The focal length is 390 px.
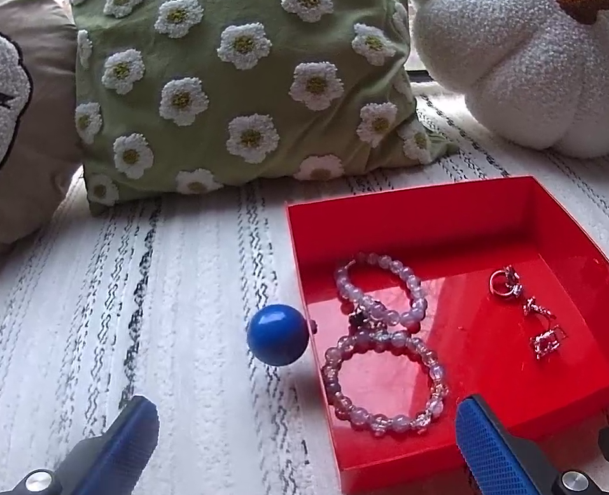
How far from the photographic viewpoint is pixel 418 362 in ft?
0.734

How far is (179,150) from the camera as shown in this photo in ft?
1.131

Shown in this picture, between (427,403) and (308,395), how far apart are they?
6.9cm

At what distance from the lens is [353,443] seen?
0.189 m

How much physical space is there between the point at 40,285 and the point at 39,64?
0.239 meters

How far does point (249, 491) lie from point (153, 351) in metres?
0.121

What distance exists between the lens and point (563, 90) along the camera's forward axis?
1.069 ft

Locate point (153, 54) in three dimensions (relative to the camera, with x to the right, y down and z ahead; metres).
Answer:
(-0.141, -0.186, 0.319)

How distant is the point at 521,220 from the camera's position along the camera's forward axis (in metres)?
0.294

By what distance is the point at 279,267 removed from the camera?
30.1 centimetres

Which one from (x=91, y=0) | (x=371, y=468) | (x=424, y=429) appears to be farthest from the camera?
(x=91, y=0)

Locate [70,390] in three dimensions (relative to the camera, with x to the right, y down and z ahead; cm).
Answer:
(-16.8, 9.8, 23.1)

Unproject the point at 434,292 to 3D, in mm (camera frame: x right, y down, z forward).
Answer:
(91, 30, 264)

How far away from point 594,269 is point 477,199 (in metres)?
0.105

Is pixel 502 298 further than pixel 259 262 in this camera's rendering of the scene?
No

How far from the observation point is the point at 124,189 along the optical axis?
0.375 m

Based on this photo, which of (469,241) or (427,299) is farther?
(469,241)

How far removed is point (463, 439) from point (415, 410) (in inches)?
4.24

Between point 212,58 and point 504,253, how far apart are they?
29.8cm

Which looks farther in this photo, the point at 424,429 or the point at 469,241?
the point at 469,241

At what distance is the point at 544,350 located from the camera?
0.696ft

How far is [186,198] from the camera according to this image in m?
0.391

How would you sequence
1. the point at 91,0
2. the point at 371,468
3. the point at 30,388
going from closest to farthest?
the point at 371,468, the point at 30,388, the point at 91,0
